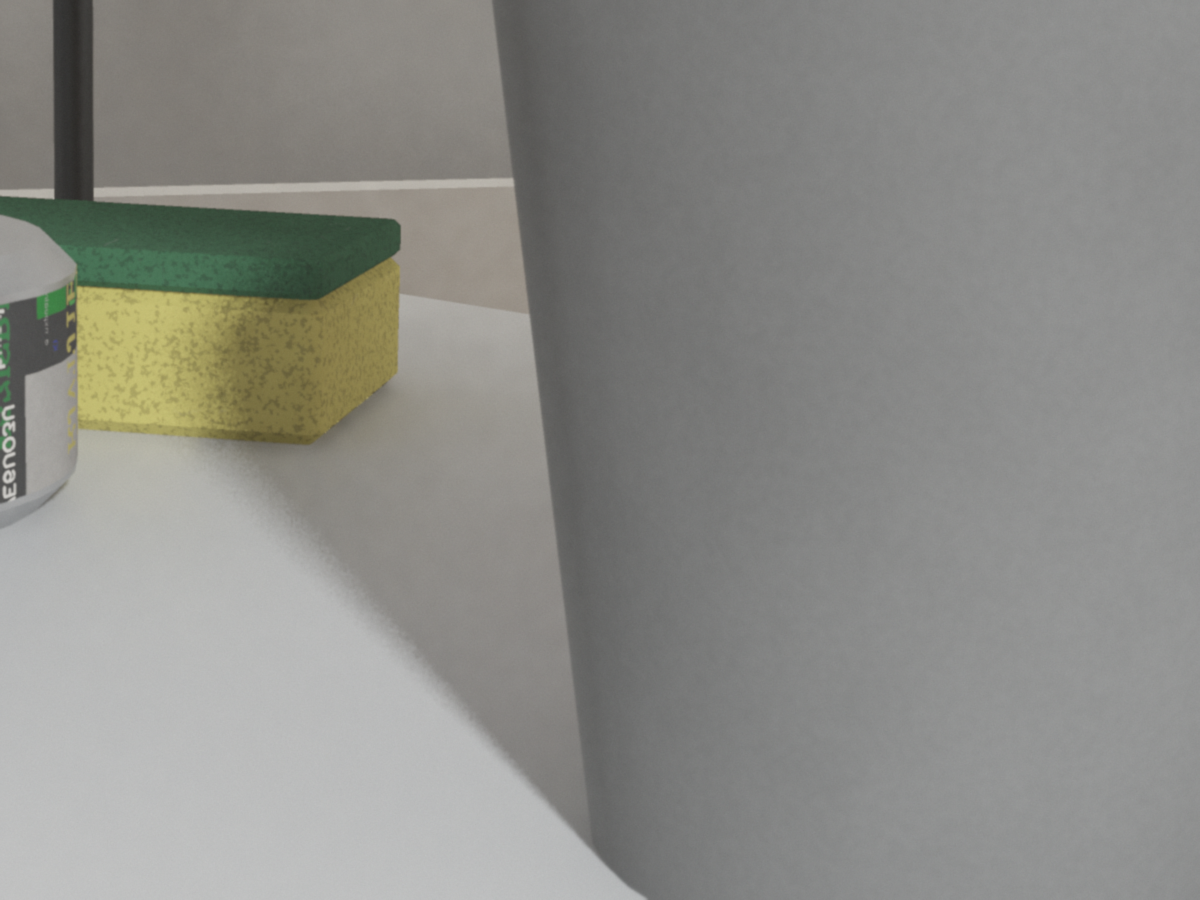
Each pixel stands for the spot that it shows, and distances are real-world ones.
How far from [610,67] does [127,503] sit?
164 mm

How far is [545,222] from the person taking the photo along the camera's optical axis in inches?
7.30

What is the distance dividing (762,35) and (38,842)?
0.094m

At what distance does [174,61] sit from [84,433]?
3.067 meters

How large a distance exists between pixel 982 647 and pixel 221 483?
7.01 inches

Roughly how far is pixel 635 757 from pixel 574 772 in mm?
34

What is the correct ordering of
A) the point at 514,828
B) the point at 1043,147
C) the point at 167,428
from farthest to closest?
1. the point at 167,428
2. the point at 514,828
3. the point at 1043,147

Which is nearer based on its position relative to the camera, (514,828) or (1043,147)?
(1043,147)

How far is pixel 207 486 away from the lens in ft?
1.082

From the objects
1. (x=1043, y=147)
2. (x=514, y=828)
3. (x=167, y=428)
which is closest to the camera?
(x=1043, y=147)

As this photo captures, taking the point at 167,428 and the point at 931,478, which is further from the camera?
the point at 167,428

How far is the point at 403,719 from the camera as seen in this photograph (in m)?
0.237

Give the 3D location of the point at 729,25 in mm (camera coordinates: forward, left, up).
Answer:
(163, -9, 29)

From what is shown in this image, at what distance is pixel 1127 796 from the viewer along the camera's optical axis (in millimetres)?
181

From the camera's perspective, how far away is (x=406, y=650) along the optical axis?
0.852ft

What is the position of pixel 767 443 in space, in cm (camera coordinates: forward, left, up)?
(17.3, -1.2, 0.0)

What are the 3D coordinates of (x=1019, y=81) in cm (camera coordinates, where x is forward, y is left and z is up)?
(15.8, -2.8, 2.5)

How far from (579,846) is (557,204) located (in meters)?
0.059

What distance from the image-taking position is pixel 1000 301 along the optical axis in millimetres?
164

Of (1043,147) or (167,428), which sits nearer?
(1043,147)

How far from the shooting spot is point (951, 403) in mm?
167

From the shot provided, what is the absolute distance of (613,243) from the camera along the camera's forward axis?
0.580ft

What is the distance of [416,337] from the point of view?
1.490 ft
